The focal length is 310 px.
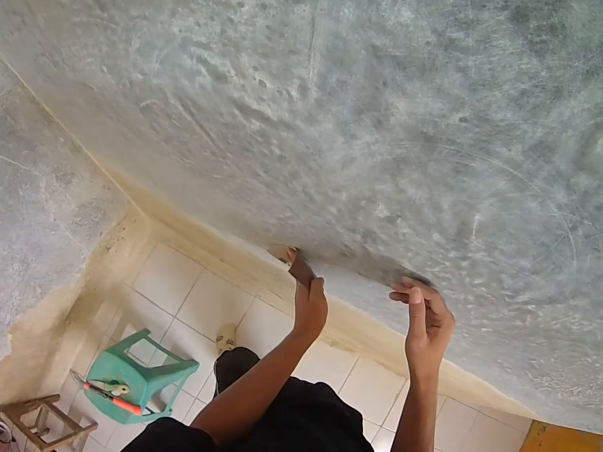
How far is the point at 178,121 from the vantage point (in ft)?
1.119

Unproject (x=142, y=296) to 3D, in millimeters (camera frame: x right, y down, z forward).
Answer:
(-838, 360, 1439)

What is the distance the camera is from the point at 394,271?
39.5cm

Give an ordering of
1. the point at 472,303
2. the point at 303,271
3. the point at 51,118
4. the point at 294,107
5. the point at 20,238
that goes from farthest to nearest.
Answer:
the point at 20,238
the point at 51,118
the point at 303,271
the point at 472,303
the point at 294,107

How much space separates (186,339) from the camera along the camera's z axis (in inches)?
54.29

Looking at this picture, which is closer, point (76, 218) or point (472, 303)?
point (472, 303)

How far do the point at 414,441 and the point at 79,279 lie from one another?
1377mm

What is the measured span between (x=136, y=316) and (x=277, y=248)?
121.8 cm

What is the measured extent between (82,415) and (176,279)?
1038mm

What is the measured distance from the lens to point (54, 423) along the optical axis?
106.1 cm

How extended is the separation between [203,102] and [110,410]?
1.153 meters

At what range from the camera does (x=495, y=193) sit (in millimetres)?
183

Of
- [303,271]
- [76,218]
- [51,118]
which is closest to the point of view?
[303,271]

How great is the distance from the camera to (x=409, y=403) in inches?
14.49

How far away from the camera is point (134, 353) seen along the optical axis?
1.288 metres

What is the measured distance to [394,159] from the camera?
8.66 inches

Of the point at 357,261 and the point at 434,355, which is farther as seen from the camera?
the point at 357,261

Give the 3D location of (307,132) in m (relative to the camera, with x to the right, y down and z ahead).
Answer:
(0.006, -0.078, 0.247)

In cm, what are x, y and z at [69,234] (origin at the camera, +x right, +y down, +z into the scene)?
(-88.0, 0.7, 93.0)

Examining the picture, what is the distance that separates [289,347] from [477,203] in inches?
14.99

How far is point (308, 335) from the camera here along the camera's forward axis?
1.618 ft

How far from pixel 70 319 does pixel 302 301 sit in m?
1.300

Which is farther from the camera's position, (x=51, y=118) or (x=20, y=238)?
(x=20, y=238)
